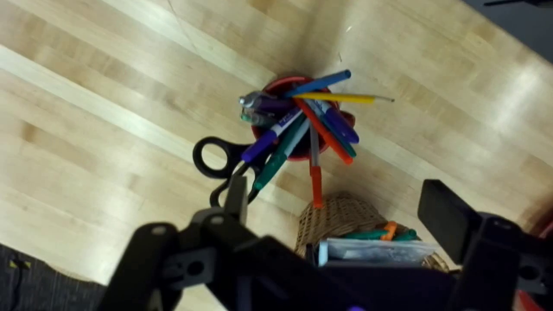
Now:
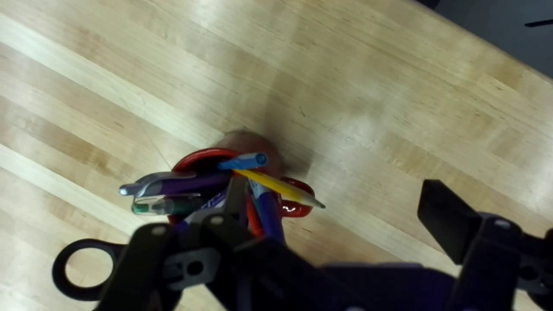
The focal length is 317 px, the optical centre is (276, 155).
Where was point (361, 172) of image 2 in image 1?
[380, 105]
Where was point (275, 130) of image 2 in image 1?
[318, 72]
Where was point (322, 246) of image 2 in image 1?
[347, 165]
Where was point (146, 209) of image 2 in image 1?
[249, 118]
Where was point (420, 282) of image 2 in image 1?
on the gripper
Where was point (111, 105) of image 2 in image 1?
[183, 50]
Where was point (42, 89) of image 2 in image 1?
[122, 35]
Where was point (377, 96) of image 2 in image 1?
[396, 46]
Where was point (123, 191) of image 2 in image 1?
[242, 100]
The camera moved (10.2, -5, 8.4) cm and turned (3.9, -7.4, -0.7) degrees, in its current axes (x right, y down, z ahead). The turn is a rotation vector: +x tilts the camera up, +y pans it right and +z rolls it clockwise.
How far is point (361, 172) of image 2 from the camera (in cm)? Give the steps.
In image 1: (380, 105)
Lens distortion: small
With the camera's turn undone = (380, 105) rotated by (-3.9, 7.4, 0.7) degrees = (427, 126)
Parallax in x = 427 - 361 = 66 px
Pixels from centre = 427 - 276 = 151 px
Depth = (focal length · move right - pixels from centre · move ahead) / parallax = (317 · 10.2 - 151 · 8.4) / 66 = (3233.4 - 1268.4) / 66 = 1965 / 66 = 29.8 cm
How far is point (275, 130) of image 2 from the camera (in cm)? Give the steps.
In image 1: (318, 72)
Lens distortion: small
With the camera's turn undone = (318, 72) rotated by (-3.9, 7.4, 0.7) degrees = (361, 94)
Parallax in x = 361 - 275 = 86 px
Pixels from centre = 361 - 276 = 85 px
Depth = (focal length · move right - pixels from centre · move ahead) / parallax = (317 · 10.2 - 85 · 8.4) / 86 = (3233.4 - 714) / 86 = 2519.4 / 86 = 29.3 cm
